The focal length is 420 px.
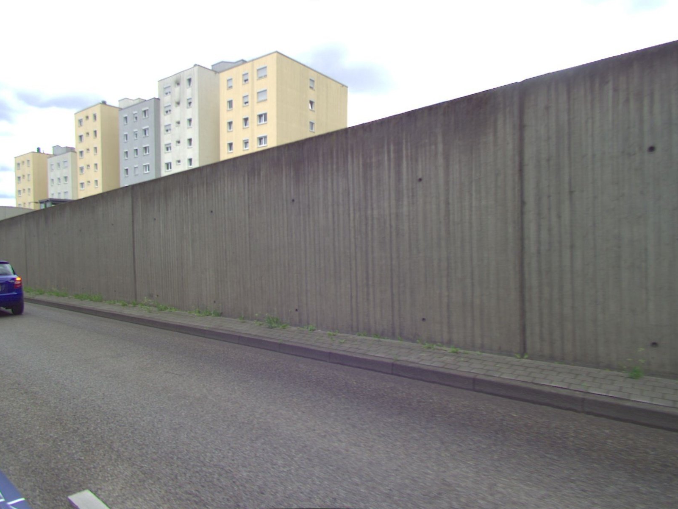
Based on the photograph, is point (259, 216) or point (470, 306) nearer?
point (470, 306)

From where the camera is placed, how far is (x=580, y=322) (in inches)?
192

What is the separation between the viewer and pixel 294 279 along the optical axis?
25.1 ft

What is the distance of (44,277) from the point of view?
53.8ft

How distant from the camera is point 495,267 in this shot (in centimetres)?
544

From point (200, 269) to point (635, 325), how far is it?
7.98 metres

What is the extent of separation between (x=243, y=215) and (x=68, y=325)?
16.1ft

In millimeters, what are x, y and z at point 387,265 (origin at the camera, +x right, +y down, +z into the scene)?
(720, 161, 6425)

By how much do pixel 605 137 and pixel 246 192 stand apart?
6011 millimetres

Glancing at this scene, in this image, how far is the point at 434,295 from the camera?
596cm

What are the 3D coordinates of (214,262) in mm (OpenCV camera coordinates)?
(-2755, 165, 9180)

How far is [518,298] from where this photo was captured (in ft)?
17.4

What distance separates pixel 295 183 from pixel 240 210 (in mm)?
1626

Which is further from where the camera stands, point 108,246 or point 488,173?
point 108,246

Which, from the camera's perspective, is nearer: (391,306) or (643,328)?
(643,328)

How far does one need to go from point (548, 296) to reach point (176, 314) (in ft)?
25.0

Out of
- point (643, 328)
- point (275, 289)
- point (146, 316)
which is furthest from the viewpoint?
point (146, 316)

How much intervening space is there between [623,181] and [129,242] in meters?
11.4

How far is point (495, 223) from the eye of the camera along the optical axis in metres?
5.43

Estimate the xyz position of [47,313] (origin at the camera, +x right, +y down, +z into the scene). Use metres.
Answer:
(-8.18, 1.61, 11.45)

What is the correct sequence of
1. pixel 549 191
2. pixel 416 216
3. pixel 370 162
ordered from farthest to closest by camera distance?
pixel 370 162, pixel 416 216, pixel 549 191

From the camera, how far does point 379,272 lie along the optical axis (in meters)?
6.49

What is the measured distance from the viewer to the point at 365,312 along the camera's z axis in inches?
263
